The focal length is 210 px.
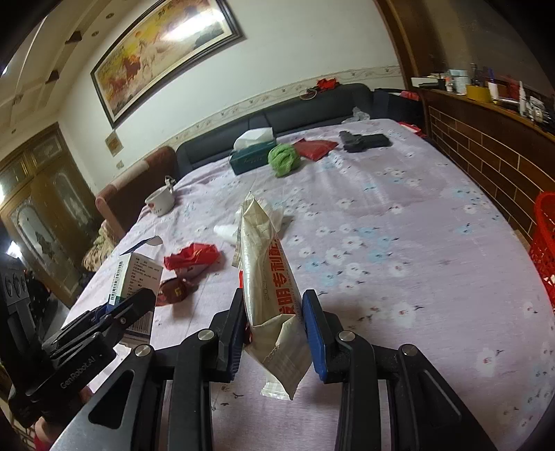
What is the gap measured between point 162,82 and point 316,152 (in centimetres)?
207.0

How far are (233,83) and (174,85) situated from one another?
25.01 inches

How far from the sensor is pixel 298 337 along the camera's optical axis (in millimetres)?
96

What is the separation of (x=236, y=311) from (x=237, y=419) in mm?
121

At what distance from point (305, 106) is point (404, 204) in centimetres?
143.3

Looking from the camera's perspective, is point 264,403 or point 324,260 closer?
point 264,403

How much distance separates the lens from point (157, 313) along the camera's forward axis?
262 mm

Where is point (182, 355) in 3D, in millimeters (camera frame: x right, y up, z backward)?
(-32, -40, -62)

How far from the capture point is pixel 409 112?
3.088ft

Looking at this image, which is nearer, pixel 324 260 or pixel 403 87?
pixel 324 260

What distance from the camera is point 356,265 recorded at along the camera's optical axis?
21.7 cm

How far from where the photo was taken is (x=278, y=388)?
108 mm

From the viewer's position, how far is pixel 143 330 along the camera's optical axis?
0.458ft

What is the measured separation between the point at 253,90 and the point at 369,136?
152.9 centimetres

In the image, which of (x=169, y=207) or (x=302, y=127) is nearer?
(x=169, y=207)

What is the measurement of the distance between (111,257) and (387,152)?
2.567 ft

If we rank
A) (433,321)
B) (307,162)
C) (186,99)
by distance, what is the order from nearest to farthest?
(433,321) → (307,162) → (186,99)

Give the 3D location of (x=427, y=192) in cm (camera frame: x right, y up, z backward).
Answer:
(23.1, 7.2, -25.2)

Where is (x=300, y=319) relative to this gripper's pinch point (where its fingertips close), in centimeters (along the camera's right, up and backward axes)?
(1.3, -0.4, 2.8)

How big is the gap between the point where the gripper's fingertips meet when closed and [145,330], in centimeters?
11.3

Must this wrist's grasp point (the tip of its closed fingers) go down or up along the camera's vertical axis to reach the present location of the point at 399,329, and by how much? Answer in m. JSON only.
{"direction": "down", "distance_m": 0.039}

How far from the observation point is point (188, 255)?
0.31 m

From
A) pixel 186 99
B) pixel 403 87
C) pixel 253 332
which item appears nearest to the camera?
pixel 253 332

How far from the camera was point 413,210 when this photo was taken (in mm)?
241

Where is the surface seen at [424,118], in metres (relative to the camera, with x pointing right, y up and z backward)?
(0.957, 0.774, -0.933)

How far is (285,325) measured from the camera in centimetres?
9.3

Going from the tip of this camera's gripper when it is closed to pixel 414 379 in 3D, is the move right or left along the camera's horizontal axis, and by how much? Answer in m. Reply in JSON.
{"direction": "right", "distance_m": 0.044}
